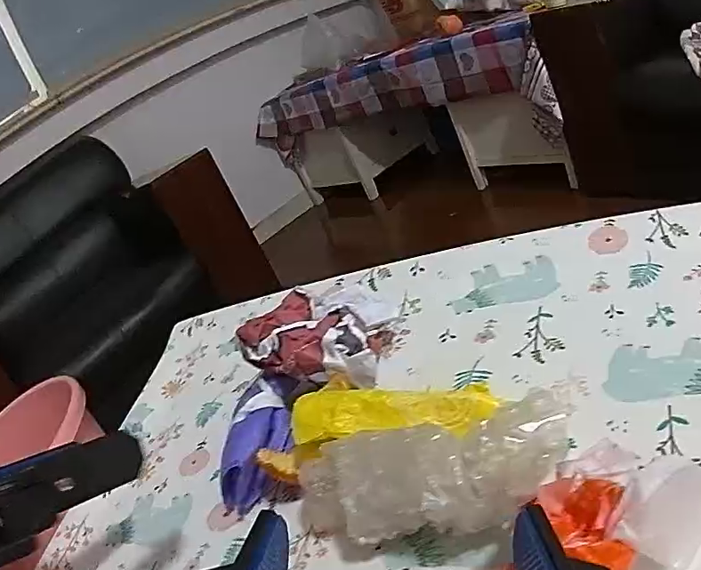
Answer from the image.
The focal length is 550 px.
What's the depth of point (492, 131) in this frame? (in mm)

approximately 1622 millimeters

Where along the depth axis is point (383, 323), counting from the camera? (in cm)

approximately 32.9 centimeters

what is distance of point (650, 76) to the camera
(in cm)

approximately 108.5 centimeters

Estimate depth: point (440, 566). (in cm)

approximately 17.7 centimeters

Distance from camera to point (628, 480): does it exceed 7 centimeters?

yes

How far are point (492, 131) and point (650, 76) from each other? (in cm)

approximately 59.3 centimeters

